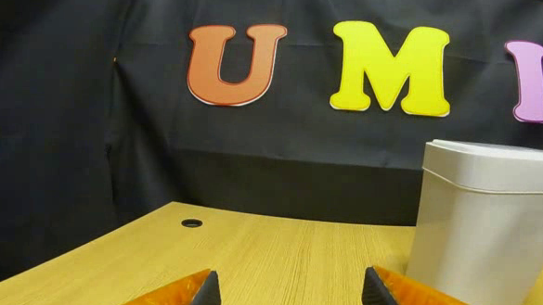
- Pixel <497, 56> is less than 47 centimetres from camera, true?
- no
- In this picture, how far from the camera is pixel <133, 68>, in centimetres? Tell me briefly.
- The range from the camera to pixel <133, 68> is 89.9 centimetres.
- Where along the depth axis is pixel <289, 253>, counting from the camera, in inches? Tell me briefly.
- The camera sees pixel <289, 253> at a depth of 22.8 inches.
